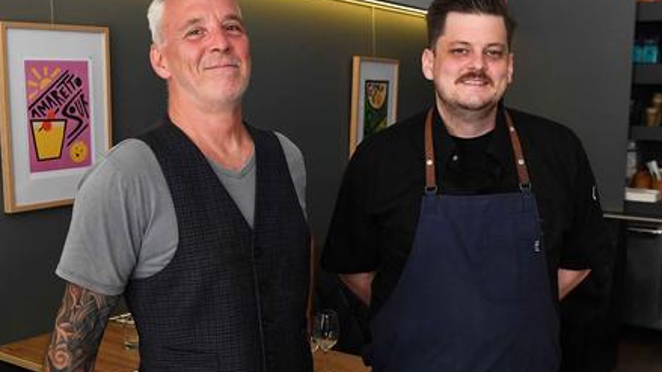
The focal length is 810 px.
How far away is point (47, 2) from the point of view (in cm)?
266

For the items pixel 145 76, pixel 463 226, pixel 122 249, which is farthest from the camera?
pixel 145 76

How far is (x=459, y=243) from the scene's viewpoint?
1.87 m

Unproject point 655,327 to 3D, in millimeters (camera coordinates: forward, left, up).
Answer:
(5368, -2101, -921)

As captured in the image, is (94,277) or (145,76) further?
(145,76)

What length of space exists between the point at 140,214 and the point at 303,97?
2808 mm

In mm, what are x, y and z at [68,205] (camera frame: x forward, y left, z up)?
(2813, 930, -70)

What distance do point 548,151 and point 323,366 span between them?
1.08 meters

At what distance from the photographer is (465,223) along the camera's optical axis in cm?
188

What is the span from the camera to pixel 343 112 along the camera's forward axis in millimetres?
4448

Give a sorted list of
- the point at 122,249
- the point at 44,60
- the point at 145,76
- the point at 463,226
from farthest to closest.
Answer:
the point at 145,76 → the point at 44,60 → the point at 463,226 → the point at 122,249

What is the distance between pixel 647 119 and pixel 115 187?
5.01 meters

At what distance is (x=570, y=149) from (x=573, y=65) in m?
3.62

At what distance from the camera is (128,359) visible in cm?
255

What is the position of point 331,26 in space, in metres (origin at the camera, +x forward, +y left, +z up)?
(4.27, 0.00, 0.84)

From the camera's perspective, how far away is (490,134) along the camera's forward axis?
1999mm

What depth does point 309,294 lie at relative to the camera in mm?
1696

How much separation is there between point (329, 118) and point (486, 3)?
2.42 m

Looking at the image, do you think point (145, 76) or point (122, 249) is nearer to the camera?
point (122, 249)

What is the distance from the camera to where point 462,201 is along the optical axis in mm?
1891

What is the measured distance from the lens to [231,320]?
54.8 inches

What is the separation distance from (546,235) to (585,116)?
373 cm

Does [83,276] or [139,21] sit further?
[139,21]
